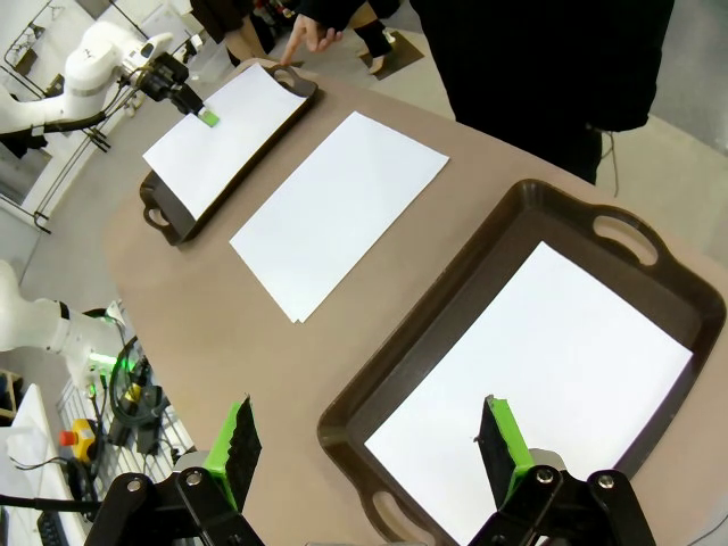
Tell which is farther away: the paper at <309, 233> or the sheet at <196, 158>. the sheet
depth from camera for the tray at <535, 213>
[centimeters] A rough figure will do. 45 centimeters
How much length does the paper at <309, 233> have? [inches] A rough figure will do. 12 inches
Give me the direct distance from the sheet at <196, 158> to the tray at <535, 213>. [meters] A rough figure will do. 0.68 meters
